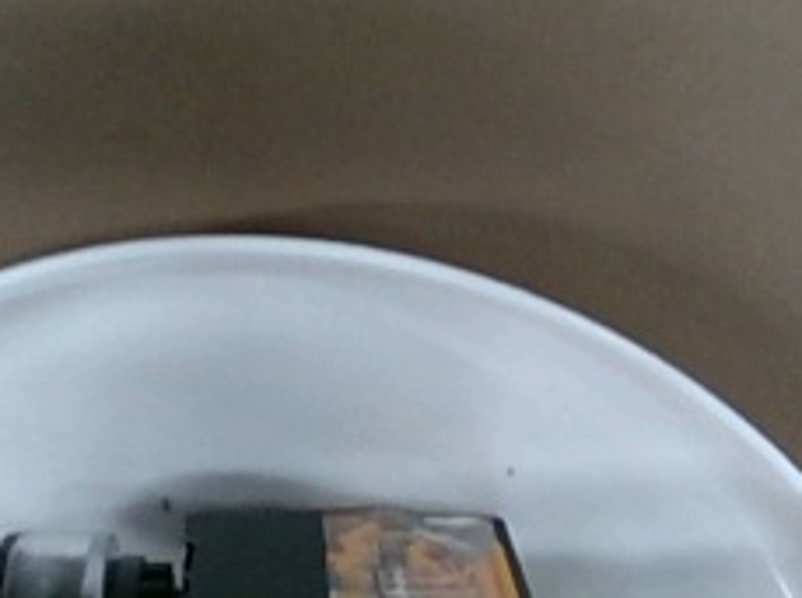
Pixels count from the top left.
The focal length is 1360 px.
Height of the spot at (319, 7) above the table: 0.0 cm
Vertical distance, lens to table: 17.2 cm
